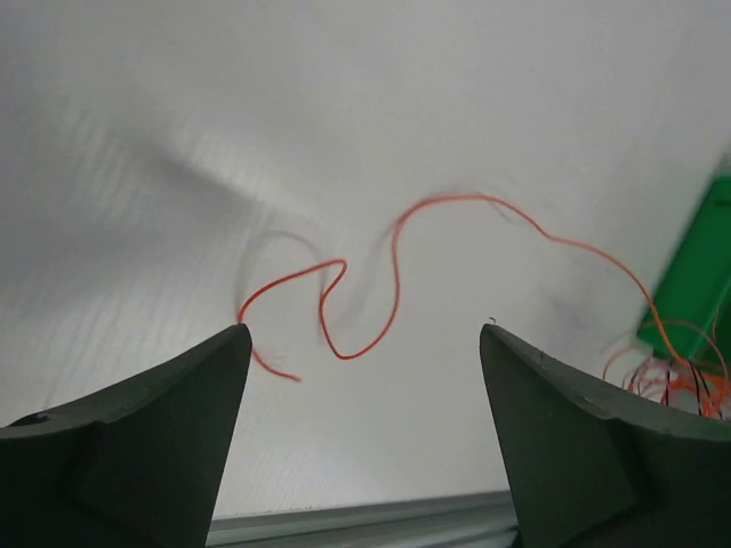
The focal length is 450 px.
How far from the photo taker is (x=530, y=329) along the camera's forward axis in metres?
0.366

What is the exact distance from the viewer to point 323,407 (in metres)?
0.259

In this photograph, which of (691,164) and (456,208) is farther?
(691,164)

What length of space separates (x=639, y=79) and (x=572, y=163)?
9.8cm

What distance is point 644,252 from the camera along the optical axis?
45.9cm

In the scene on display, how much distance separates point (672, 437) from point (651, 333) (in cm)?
56.4

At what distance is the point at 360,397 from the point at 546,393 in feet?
0.626

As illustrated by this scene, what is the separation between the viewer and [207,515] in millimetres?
112

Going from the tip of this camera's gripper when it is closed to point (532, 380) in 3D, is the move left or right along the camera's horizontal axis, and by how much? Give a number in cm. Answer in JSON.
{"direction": "right", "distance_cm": 4.3}

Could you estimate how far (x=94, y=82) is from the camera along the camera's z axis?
146 millimetres

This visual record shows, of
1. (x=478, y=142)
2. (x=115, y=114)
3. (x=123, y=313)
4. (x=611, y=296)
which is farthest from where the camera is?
(x=611, y=296)

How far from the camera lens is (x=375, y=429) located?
0.962 ft

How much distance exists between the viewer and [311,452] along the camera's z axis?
266 mm

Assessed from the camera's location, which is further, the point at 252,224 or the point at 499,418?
the point at 252,224

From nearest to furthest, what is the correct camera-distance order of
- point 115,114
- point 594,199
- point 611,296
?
point 115,114, point 594,199, point 611,296

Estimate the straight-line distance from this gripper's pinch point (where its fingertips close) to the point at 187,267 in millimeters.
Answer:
79

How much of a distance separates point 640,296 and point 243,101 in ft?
1.633

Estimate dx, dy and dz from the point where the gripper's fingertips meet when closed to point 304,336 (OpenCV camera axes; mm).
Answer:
(-24, 10, 83)

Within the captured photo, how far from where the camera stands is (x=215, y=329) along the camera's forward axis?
0.202m

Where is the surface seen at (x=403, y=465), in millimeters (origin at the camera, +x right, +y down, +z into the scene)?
(38, 134, 327)

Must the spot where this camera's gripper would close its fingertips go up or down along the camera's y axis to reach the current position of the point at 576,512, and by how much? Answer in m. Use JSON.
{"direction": "down", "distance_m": 0.024}

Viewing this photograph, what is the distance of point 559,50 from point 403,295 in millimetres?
183

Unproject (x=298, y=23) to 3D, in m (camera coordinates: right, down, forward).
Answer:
(-0.021, -0.104, 0.177)

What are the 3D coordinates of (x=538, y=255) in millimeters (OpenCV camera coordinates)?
(142, -22, 335)

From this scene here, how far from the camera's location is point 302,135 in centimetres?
19.3

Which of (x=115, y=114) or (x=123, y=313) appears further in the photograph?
(x=123, y=313)

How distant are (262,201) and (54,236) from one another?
0.252 ft
